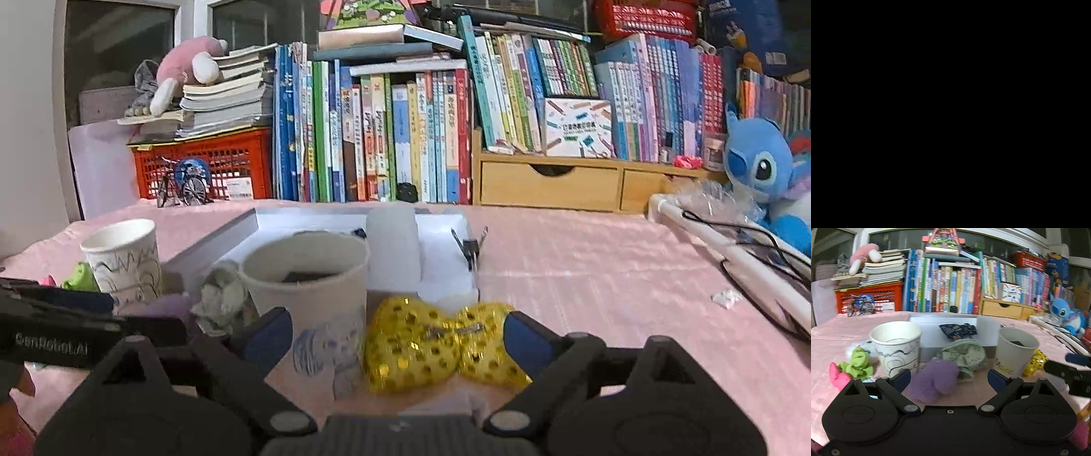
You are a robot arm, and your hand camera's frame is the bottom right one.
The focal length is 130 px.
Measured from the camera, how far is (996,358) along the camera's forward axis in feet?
0.687

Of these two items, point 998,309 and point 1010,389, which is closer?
point 1010,389

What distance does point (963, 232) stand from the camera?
61.5 cm

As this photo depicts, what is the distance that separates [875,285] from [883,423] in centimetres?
57.6

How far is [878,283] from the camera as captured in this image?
463 millimetres

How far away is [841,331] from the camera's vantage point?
0.338 m

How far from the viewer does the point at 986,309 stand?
61.0 cm

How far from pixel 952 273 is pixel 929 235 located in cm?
25.5

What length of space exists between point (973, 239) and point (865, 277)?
2.264 ft

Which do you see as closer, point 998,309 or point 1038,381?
point 1038,381

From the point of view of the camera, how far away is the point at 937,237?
0.521 metres

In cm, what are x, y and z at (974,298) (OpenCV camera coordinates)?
(11.8, -19.7, 62.2)

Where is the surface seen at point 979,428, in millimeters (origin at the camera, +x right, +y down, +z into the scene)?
(13, 39, 45)

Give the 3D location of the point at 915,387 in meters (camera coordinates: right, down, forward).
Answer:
(-0.047, 0.067, 0.165)

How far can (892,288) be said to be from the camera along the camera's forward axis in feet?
1.620

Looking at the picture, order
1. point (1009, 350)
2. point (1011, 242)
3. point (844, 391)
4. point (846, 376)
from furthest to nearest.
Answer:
point (1011, 242) > point (1009, 350) > point (846, 376) > point (844, 391)

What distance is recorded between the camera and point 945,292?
0.600 m

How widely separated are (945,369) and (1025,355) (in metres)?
0.120

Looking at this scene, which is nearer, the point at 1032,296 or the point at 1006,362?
the point at 1006,362

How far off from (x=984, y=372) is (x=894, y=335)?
177mm

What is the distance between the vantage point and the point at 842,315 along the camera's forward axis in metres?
0.475

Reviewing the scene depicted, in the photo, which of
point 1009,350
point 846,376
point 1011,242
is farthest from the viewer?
point 1011,242

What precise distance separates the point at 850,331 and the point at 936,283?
1.373 feet
